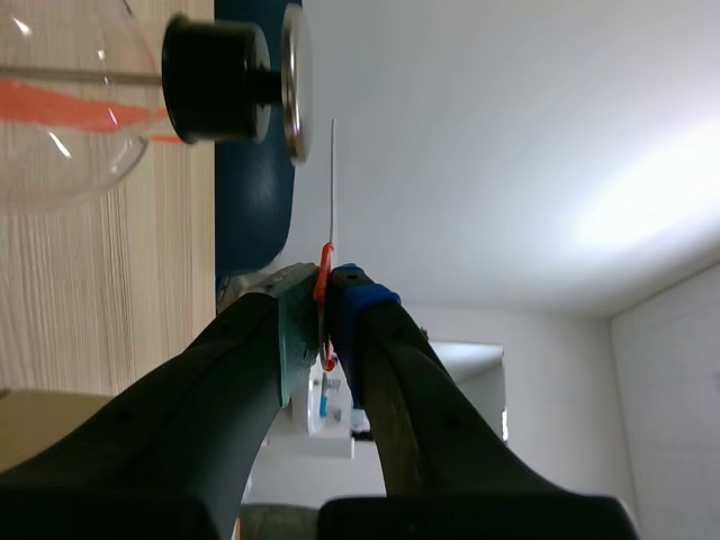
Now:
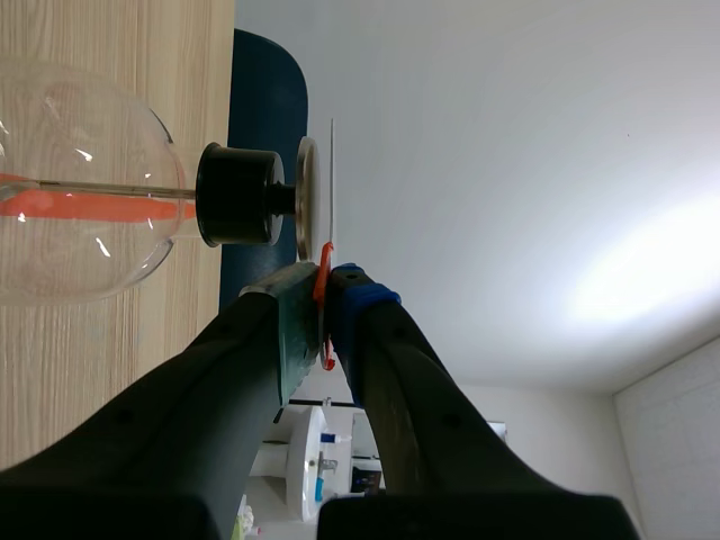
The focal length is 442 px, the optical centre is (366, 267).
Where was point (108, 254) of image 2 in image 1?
[70, 155]
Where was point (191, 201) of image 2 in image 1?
[159, 88]
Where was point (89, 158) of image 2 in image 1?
[27, 30]
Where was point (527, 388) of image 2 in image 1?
[524, 313]
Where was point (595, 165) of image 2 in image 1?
[612, 81]
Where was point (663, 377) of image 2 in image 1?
[659, 303]
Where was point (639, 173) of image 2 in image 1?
[659, 90]
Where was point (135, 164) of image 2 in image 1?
[90, 43]
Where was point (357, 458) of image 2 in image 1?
hidden
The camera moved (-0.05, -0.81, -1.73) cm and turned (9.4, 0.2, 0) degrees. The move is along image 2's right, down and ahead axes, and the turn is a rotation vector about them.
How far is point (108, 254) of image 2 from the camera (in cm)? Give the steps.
Same point in image 1: (70, 155)
Lens distortion: small
With the camera's turn undone = (70, 155) rotated by (-9.4, -0.2, 0) degrees = (76, 230)
Disparity in x = 76 - 108 = -32 px
Pixels from centre = 76 - 366 = -290 px
Depth = (focal length * move right - pixels from centre * move ahead) / disparity = (442 * (-0.05) - (-290) * (-1.73)) / (-32) = (-22.1 - 501.7) / (-32) = -523.8 / (-32) = 16.4 cm
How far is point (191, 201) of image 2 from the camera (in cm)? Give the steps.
Same point in image 1: (159, 88)
Lens distortion: small
With the camera's turn undone = (159, 88) rotated by (-9.4, -0.2, 0) degrees = (168, 168)
Disparity in y = 168 - 201 = -33 px
Pixels from centre = 168 - 267 = -99 px
Depth = (focal length * move down - pixels from centre * move ahead) / disparity = (442 * (-0.81) - (-99) * (-1.73)) / (-33) = (-358.02 - 171.27) / (-33) = -529.29 / (-33) = 16.0 cm
